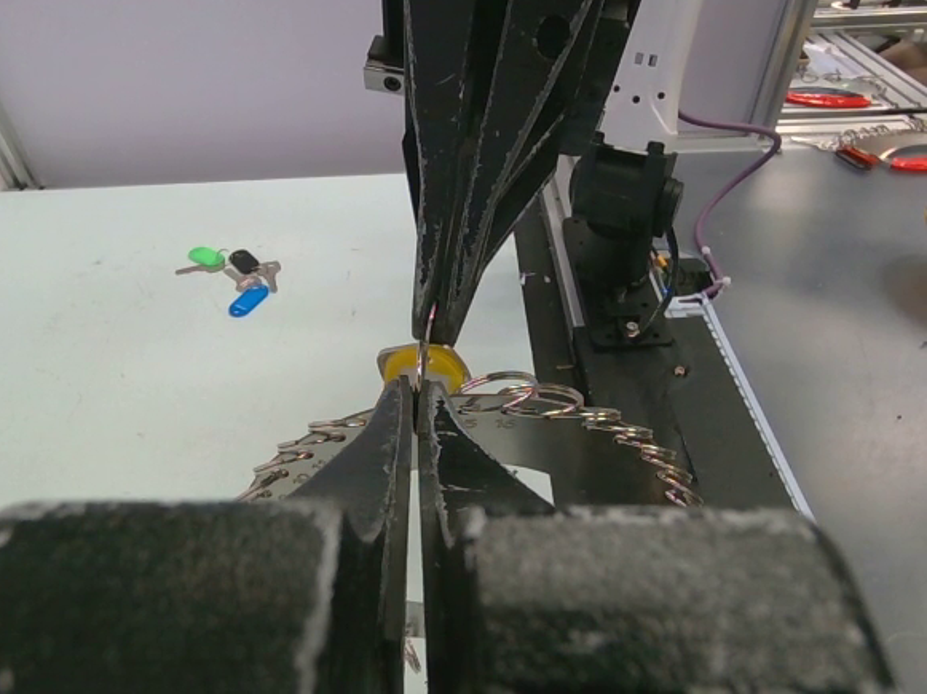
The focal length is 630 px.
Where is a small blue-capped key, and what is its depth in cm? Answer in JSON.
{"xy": [251, 299], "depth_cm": 62.6}
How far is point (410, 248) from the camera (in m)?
0.680
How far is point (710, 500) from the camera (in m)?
0.425
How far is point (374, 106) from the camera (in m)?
0.821
